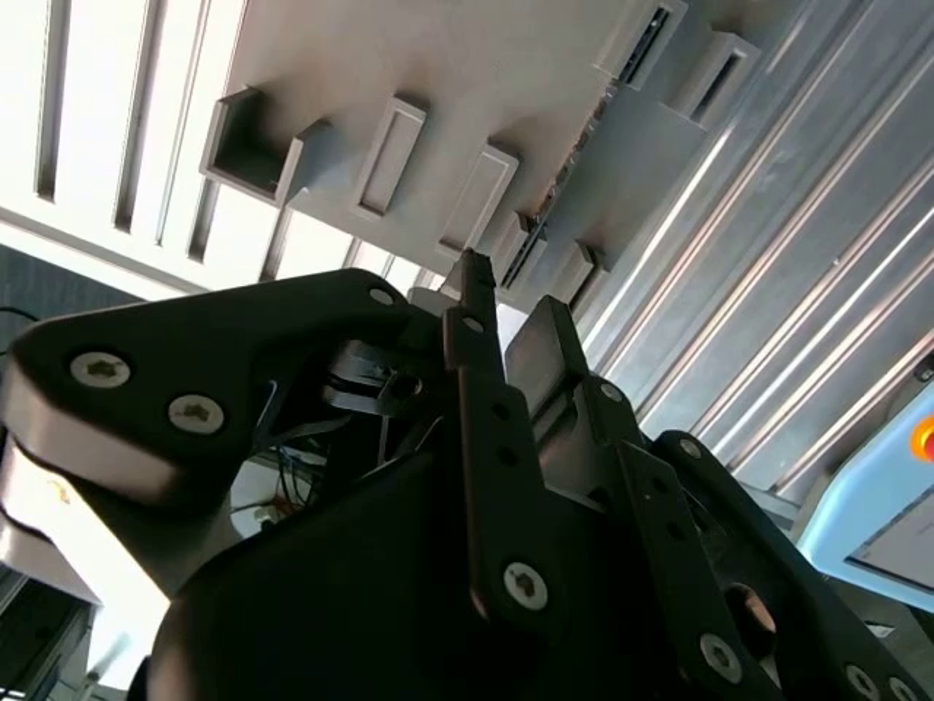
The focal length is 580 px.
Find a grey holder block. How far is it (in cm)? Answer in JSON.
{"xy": [403, 120], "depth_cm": 26.0}
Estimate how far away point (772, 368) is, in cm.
34.2
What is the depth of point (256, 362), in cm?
8.7
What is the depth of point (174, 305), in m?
0.086
